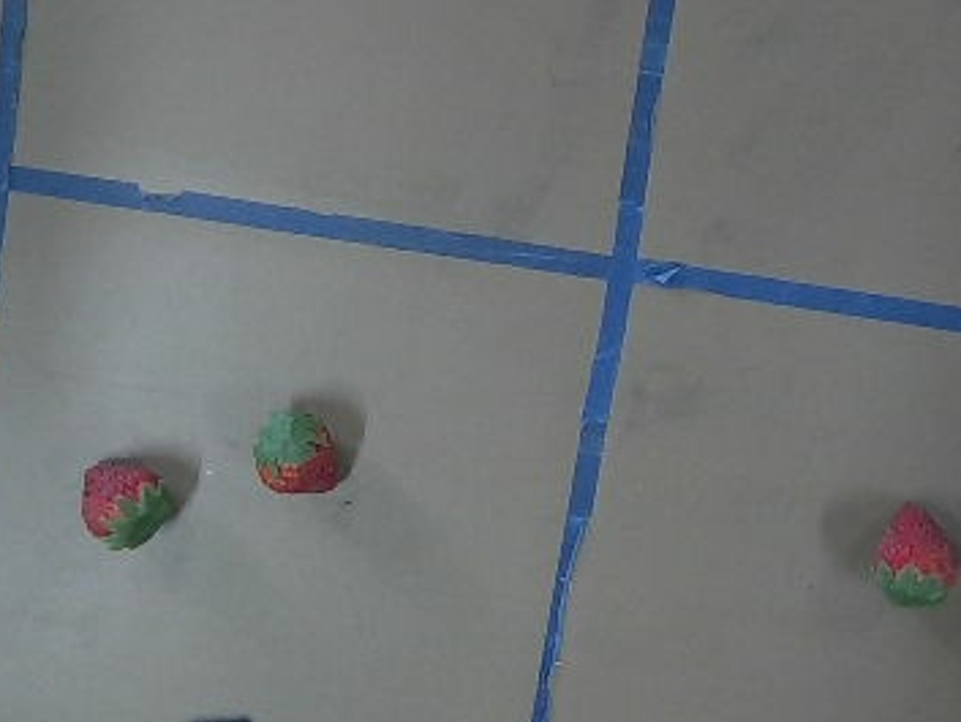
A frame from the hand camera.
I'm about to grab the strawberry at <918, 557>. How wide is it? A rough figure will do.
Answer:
Around 3 centimetres.
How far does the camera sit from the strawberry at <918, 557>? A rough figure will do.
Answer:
Around 49 centimetres.
